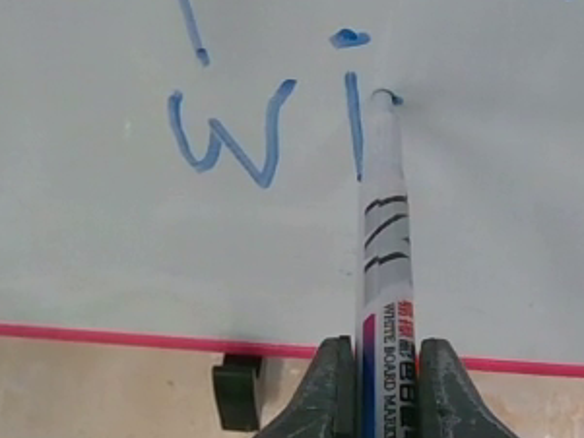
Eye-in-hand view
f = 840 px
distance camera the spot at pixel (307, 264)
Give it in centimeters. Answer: 24.0
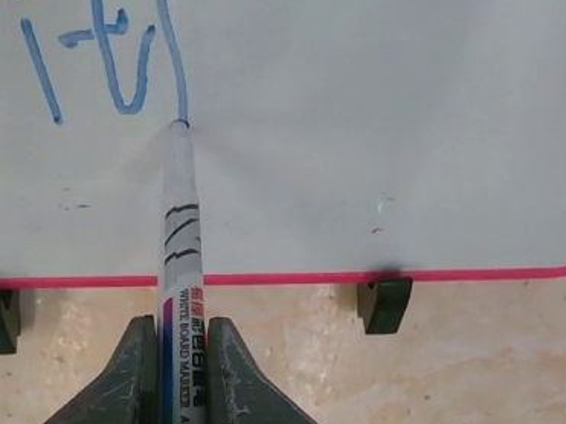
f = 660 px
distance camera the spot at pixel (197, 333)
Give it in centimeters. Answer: 12.5
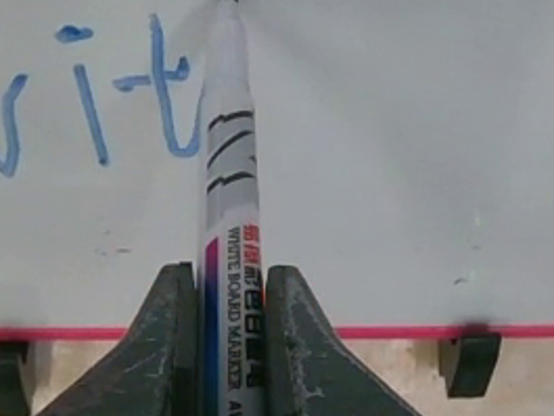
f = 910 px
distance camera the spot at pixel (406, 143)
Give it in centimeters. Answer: 22.5
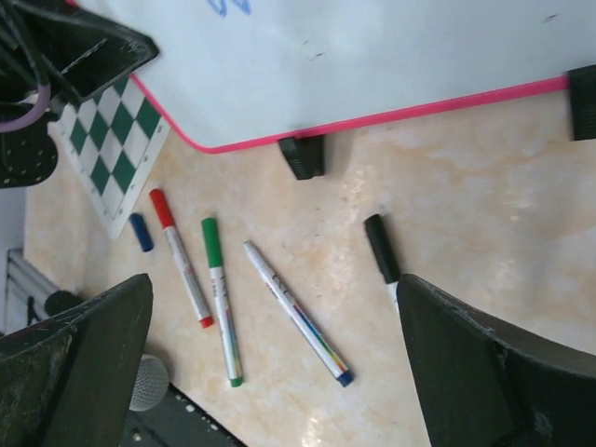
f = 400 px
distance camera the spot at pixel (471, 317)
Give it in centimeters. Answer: 10.2
